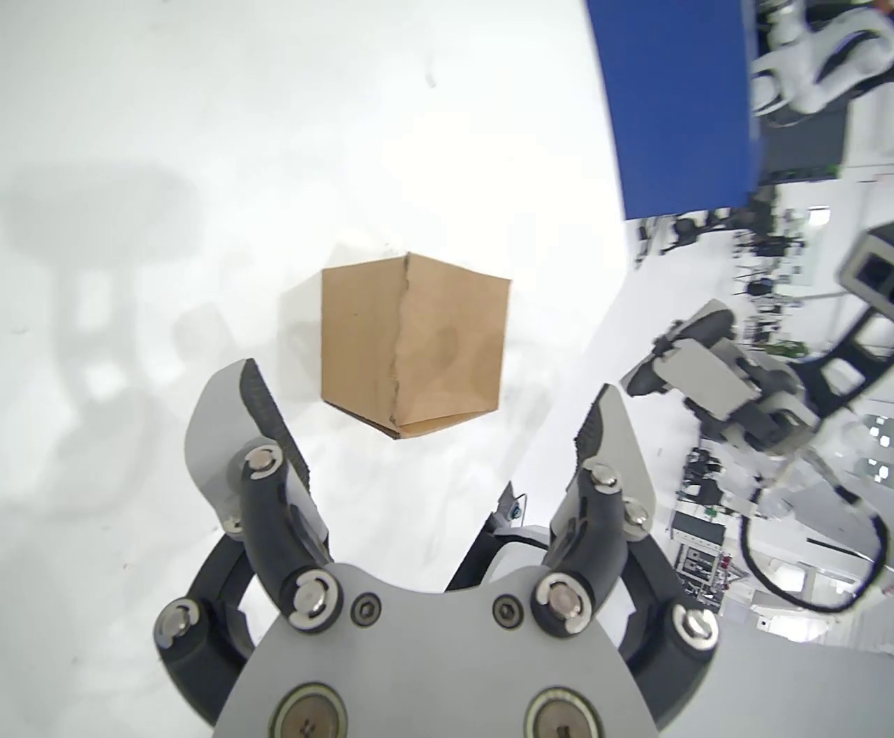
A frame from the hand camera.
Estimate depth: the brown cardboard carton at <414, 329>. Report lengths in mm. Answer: 152
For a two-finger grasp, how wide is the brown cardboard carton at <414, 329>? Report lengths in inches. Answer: 4.2
